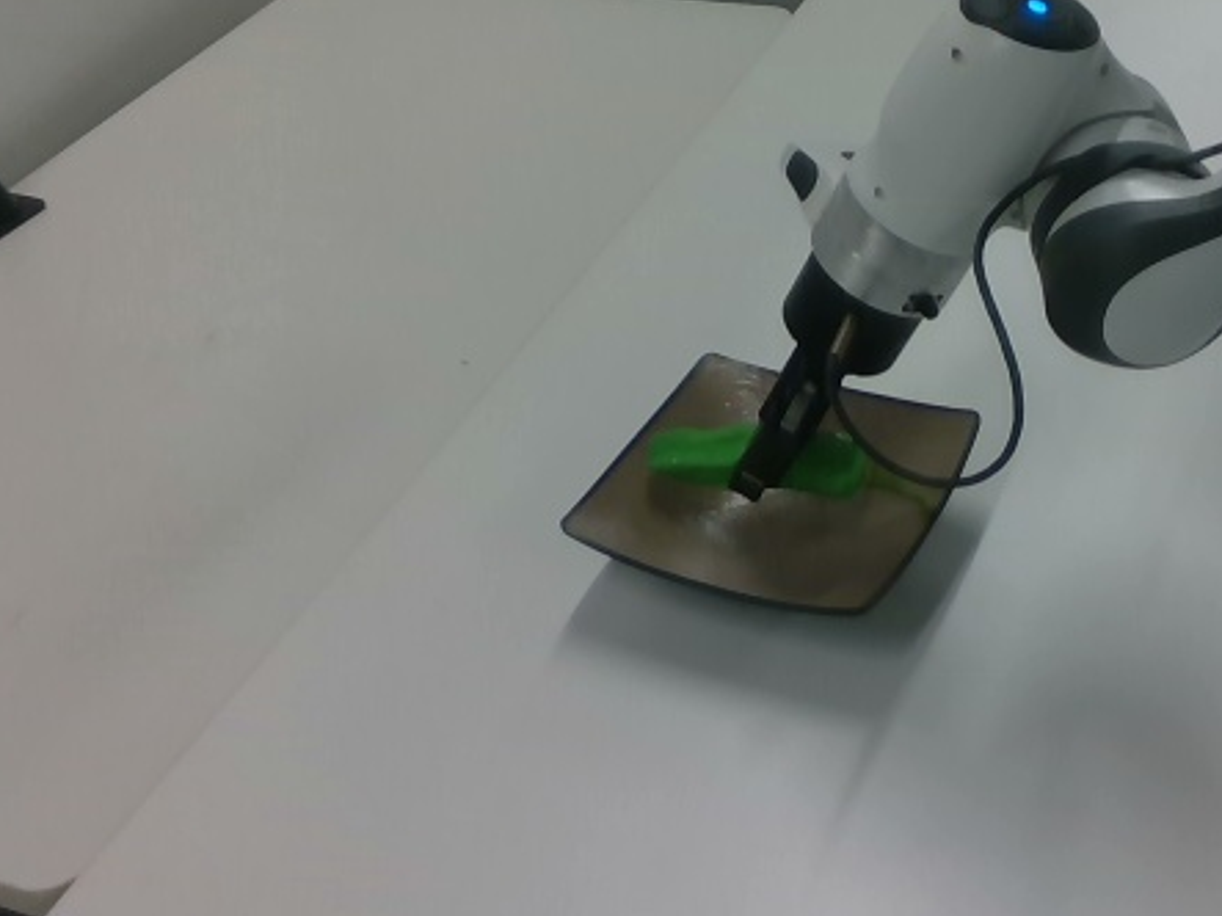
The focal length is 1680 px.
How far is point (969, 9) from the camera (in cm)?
83.7
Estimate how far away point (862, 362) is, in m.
0.951
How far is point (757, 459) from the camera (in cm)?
99.2
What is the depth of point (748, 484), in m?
1.026
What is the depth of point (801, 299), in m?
0.951
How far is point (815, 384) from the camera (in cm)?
96.3
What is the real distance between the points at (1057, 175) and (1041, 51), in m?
0.076
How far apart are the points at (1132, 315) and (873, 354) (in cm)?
17.4
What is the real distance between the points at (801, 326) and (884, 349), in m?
0.048
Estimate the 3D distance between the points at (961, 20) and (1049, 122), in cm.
6.8
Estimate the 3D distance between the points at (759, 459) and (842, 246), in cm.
15.2
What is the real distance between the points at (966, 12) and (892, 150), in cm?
8.1
